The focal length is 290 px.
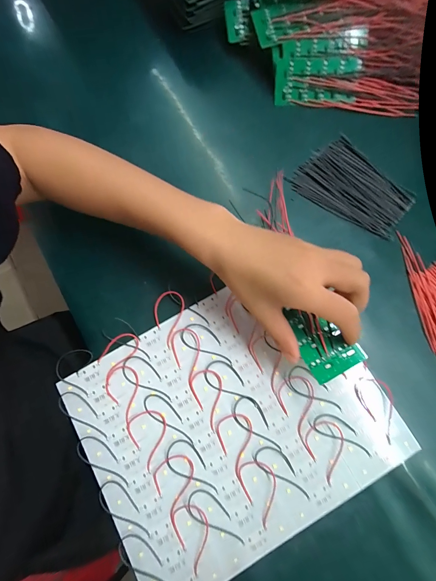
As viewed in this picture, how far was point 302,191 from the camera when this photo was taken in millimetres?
335

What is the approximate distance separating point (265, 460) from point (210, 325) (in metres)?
0.138

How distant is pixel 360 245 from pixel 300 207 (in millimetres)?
80

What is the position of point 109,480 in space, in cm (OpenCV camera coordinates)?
(-10.2, 17.8, 26.6)

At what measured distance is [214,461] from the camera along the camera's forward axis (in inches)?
10.65

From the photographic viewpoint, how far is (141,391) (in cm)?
28.7

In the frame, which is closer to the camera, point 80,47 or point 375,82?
point 375,82

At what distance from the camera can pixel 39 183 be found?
266 millimetres

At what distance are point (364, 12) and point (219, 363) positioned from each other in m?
0.435

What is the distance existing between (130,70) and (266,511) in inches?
29.02

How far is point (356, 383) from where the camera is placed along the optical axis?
11.22 inches

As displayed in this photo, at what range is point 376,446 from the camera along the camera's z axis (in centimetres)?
27.1

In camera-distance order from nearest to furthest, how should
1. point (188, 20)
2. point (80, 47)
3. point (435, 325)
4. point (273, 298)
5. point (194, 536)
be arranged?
1. point (273, 298)
2. point (194, 536)
3. point (435, 325)
4. point (188, 20)
5. point (80, 47)

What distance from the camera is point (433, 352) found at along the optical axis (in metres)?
0.294

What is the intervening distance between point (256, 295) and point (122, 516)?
236 mm

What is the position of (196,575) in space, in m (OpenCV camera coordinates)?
(-0.019, 0.249, 0.247)

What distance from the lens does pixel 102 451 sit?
0.897ft

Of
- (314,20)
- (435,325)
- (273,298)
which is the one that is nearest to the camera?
(273,298)

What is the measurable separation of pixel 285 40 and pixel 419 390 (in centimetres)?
41.7

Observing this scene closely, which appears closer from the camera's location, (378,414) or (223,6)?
(378,414)

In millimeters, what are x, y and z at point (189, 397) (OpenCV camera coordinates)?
(-29, 107, 286)

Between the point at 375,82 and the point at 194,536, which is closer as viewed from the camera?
the point at 194,536

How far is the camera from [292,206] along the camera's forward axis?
1.099 ft
